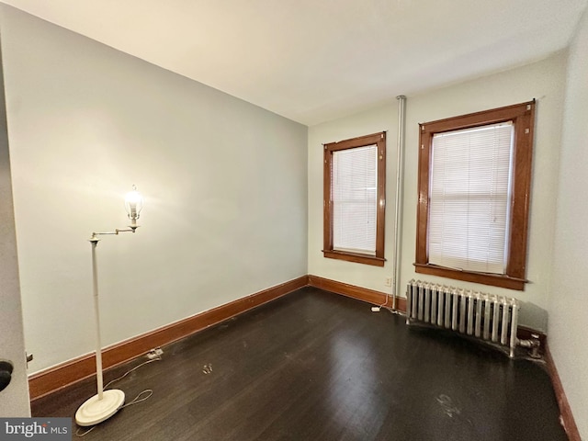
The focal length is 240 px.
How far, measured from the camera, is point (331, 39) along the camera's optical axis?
72.6 inches

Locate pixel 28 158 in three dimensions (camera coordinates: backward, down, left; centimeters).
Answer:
(-163, -42, 181)

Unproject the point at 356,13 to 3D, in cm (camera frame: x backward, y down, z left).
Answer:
(-161, -139, -42)

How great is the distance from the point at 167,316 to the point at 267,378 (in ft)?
3.83

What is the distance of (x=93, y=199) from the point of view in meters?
1.89

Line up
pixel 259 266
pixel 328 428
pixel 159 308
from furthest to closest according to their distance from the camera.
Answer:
pixel 259 266 > pixel 159 308 > pixel 328 428

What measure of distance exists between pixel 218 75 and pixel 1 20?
1.41 m

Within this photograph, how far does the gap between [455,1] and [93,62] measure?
2.60 meters

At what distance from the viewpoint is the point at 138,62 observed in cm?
208

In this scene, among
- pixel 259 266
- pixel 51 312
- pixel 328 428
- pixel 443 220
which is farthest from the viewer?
pixel 259 266

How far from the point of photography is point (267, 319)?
284 cm

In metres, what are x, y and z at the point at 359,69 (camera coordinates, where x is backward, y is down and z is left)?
(-2.25, -1.42, -0.62)

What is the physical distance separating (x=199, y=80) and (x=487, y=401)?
11.9 ft

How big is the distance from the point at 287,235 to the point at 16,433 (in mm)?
3034

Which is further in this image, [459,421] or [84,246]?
[84,246]

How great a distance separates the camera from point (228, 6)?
1.55 metres

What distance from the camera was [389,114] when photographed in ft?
9.93

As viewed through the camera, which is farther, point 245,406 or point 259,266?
point 259,266

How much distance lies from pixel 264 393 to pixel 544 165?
302 centimetres

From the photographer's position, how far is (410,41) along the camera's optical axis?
74.0 inches

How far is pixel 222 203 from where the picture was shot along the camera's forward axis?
2771 mm

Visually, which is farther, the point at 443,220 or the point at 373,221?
the point at 373,221

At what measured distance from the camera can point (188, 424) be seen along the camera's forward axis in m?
1.51
